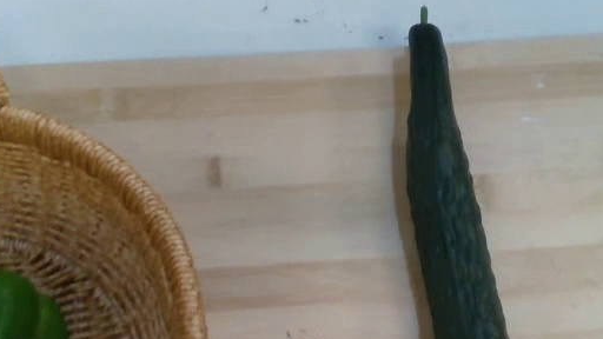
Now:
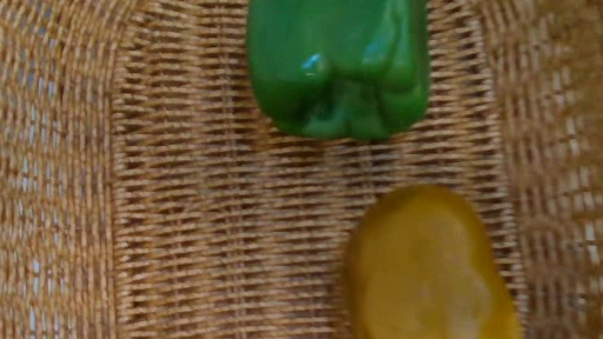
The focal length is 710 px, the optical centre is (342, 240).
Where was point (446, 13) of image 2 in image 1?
[102, 330]
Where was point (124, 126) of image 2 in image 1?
out of view
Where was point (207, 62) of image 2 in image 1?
out of view
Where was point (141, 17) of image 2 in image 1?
out of view
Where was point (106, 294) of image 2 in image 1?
out of view
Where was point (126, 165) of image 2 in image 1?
out of view
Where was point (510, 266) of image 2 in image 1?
out of view
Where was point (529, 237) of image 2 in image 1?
out of view
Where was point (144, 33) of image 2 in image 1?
out of view
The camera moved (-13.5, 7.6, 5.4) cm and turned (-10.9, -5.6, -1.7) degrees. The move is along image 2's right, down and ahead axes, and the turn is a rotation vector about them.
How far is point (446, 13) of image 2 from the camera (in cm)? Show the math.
Same point in image 1: (102, 330)
Lens distortion: small
With the camera's turn undone = (102, 330) rotated by (10.9, 5.6, 1.7) degrees = (178, 188)
Disparity in x = 178 − 446 = -268 px
Pixels from centre = 178 − 342 = -164 px
Depth = (focal length × move right − pixels from centre × move ahead) ÷ disparity = (710 × (-13.5) − (-164) × 5.4) ÷ (-268) = (-9585 − (-885.6)) ÷ (-268) = -8699.4 ÷ (-268) = 32.5 cm
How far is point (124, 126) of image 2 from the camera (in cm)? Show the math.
Same point in image 1: out of view, so can't triangulate
Depth ≈ 32.4 cm
